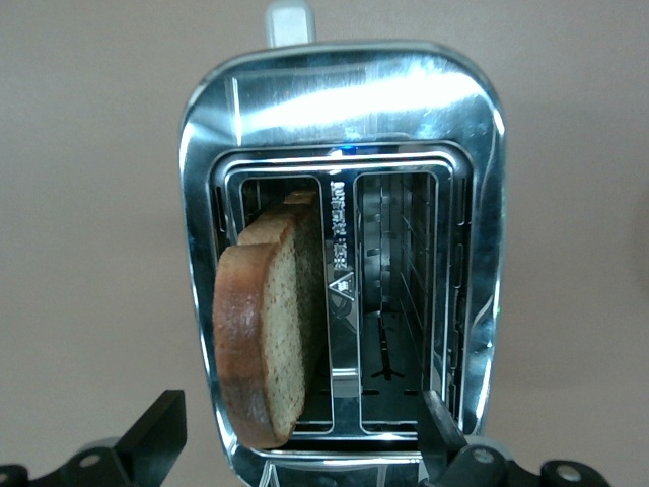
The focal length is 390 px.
Operator: In the tool frame, what's the up-or-down component of the offset to the top bread slice seen at column 269, row 286 from the tool axis?
A: down: 47 millimeters
B: up: 47 millimeters
Robot: B
Operator: The silver toaster seen at column 388, row 127: offset from the fingertips, in the hand frame?
A: left: 36 millimeters, down: 113 millimeters and forward: 12 millimeters
B: left: 36 millimeters, up: 113 millimeters and forward: 12 millimeters
C: right: 36 millimeters, up: 113 millimeters and forward: 12 millimeters
D: right: 36 millimeters, down: 113 millimeters and forward: 12 millimeters
Robot: C
Operator: Which way must you shift to be aligned with the top bread slice seen at column 269, row 286: left or right?
A: right
B: left
Robot: B
